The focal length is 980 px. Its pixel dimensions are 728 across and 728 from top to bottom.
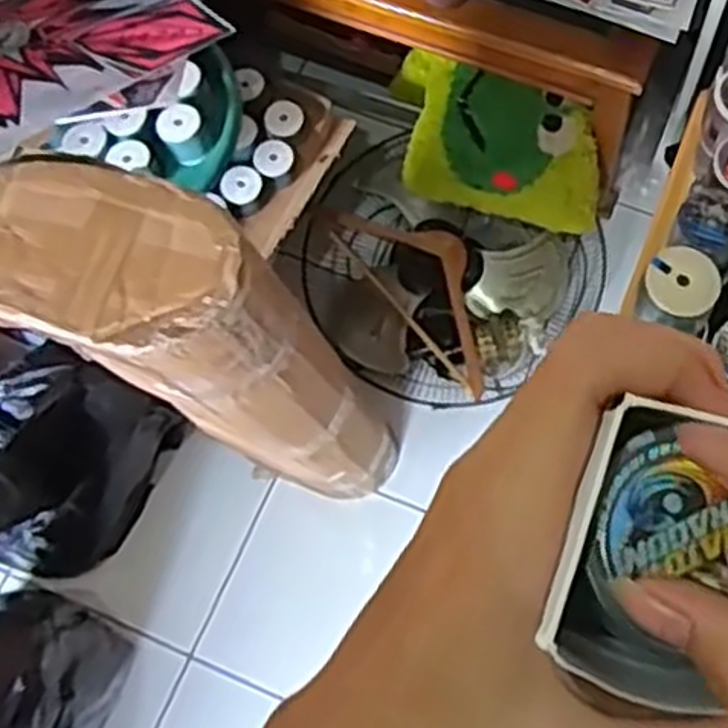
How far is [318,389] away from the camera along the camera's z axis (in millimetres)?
968

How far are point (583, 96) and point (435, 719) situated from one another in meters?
1.22

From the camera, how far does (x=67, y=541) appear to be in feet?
5.05

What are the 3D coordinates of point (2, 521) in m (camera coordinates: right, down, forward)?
(-0.429, 0.177, 1.317)

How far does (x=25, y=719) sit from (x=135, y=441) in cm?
38.1

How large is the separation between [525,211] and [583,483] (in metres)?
1.31

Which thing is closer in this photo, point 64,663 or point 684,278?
point 684,278

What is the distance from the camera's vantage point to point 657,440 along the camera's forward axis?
247 mm

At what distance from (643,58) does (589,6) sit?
0.17 m

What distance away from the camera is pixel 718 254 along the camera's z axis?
27.39 inches

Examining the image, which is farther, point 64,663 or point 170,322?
point 64,663

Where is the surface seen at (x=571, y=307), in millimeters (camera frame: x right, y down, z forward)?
(353, -97, 1650)

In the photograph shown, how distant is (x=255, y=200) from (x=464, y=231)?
0.44 metres

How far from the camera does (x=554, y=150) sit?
1.44 metres

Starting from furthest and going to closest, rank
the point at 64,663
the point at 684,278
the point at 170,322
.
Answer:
1. the point at 64,663
2. the point at 170,322
3. the point at 684,278

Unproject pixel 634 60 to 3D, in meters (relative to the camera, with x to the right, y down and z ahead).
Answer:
(0.374, -0.419, 1.286)

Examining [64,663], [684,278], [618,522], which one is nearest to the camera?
[618,522]

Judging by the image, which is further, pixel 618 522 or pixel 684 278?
pixel 684 278

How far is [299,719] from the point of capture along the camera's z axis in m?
0.31

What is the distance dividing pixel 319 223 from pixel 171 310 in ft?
2.97

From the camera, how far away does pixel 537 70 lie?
135.4 centimetres

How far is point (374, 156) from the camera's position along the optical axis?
169.9 centimetres

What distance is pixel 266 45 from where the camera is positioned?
1.80 metres
